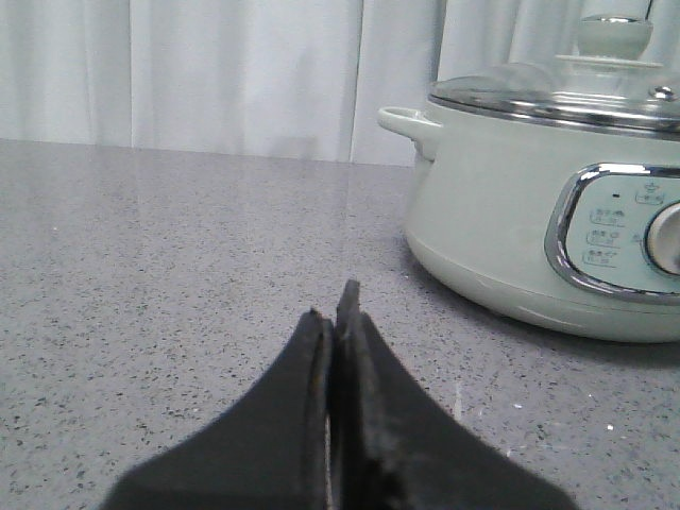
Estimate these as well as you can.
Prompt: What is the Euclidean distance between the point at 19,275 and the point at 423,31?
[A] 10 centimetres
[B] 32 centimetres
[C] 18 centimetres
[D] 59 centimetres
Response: [D]

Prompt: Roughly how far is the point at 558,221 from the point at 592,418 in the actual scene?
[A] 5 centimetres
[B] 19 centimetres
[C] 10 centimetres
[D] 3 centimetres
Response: [C]

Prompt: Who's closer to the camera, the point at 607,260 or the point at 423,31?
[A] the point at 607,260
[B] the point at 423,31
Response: [A]

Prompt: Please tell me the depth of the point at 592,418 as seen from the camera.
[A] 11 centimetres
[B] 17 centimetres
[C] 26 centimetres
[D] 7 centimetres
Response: [C]

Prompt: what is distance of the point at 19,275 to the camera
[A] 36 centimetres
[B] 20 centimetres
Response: [A]

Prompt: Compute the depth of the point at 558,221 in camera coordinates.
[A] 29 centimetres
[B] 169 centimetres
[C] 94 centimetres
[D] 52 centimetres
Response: [A]

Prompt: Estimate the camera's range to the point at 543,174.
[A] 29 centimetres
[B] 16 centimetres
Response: [A]

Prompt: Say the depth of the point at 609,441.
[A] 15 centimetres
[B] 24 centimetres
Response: [B]

